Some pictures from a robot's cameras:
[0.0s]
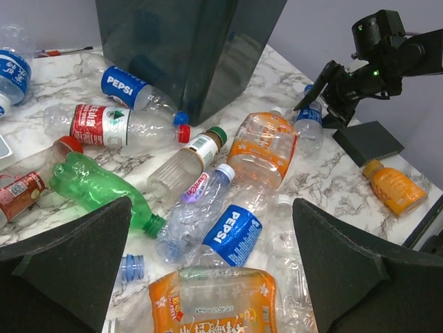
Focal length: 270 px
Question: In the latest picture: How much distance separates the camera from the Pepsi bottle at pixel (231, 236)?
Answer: ~365 mm.

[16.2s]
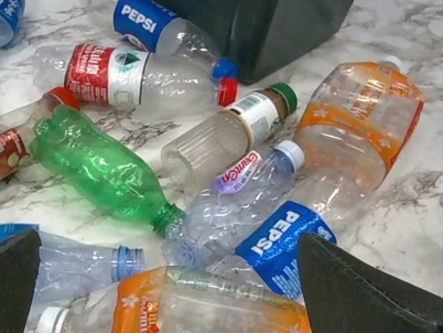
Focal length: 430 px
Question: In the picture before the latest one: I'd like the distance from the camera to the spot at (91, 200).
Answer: ~343 mm.

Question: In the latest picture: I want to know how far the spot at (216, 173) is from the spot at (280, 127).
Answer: ~130 mm.

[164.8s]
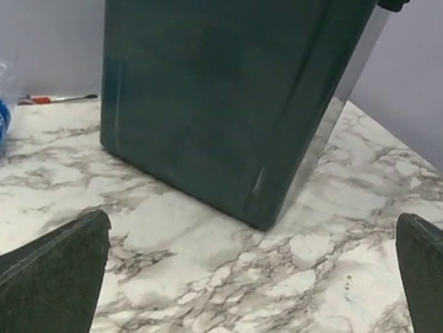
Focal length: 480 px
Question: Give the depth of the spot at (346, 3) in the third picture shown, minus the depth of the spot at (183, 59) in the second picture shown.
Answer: -80 mm.

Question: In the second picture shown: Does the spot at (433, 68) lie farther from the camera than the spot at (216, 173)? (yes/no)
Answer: Yes.

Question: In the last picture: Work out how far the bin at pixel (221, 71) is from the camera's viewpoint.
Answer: ~503 mm.

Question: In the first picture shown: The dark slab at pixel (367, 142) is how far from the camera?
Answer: ~633 mm.

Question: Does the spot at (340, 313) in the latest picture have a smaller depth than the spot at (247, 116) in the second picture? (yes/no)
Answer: No.

